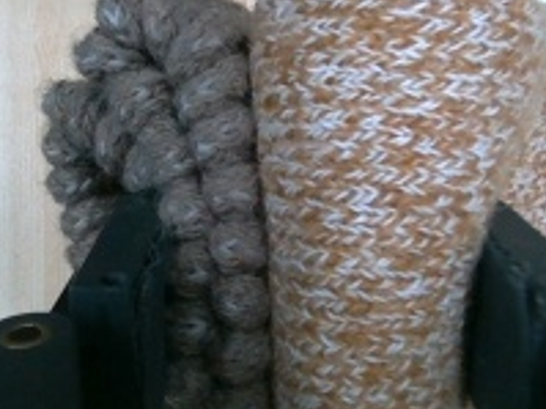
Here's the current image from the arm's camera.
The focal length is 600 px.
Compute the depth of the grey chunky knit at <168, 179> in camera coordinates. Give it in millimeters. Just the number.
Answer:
95
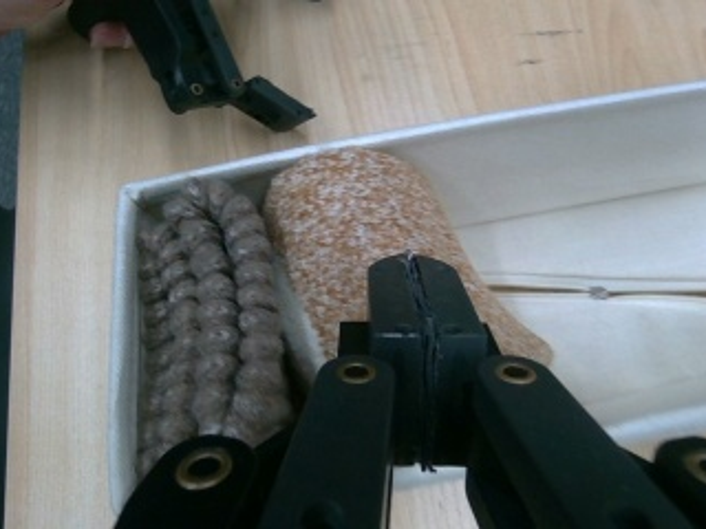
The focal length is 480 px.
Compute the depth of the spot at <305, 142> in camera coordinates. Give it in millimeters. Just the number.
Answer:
267
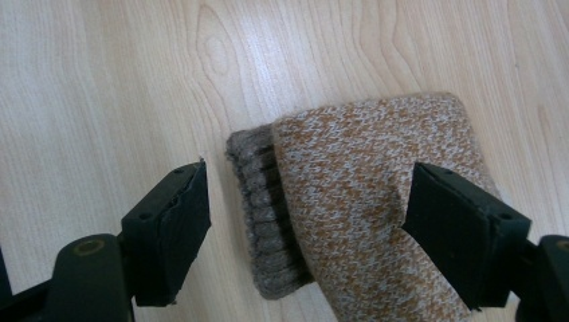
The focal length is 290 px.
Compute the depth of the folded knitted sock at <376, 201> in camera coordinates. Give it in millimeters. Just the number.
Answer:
105
